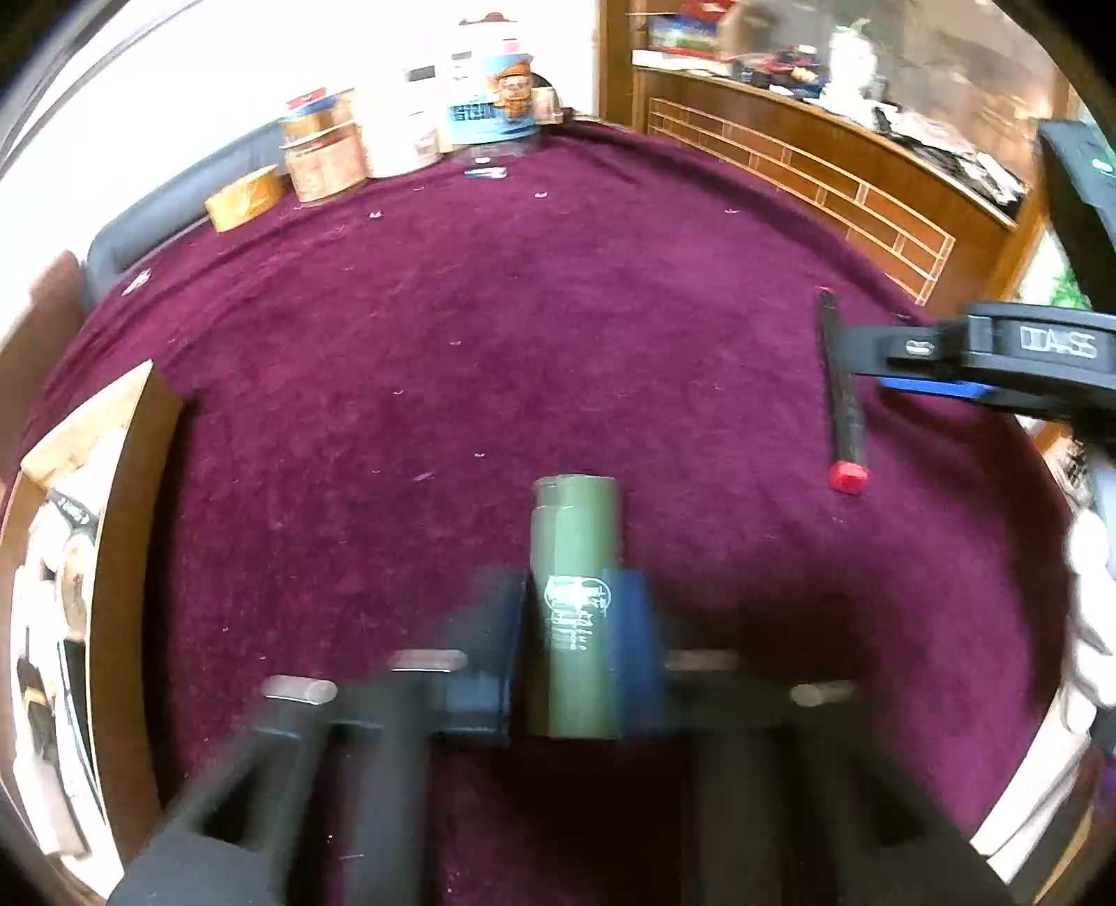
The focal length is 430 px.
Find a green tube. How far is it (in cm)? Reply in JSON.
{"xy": [575, 520], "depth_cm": 11.9}
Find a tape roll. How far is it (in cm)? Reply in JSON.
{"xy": [253, 193], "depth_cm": 34.7}
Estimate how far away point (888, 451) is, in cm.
15.7
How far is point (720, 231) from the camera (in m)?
0.267
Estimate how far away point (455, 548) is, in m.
0.138
